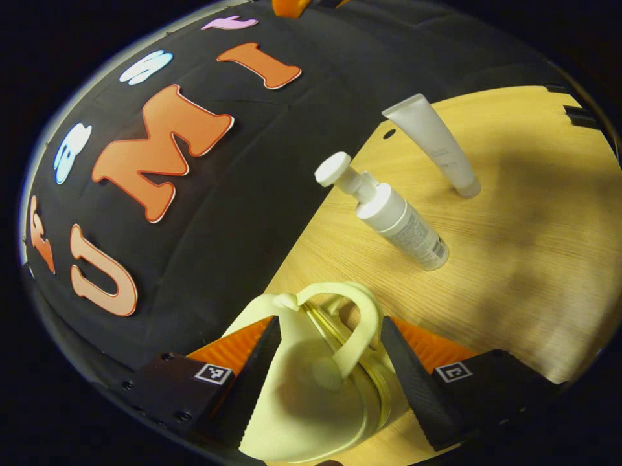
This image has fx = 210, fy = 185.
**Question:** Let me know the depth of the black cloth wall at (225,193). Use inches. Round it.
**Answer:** 22

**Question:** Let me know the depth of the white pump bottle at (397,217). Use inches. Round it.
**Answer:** 7

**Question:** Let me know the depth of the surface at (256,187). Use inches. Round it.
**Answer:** 23

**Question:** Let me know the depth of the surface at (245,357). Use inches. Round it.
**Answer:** 3

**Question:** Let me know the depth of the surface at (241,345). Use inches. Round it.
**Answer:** 4

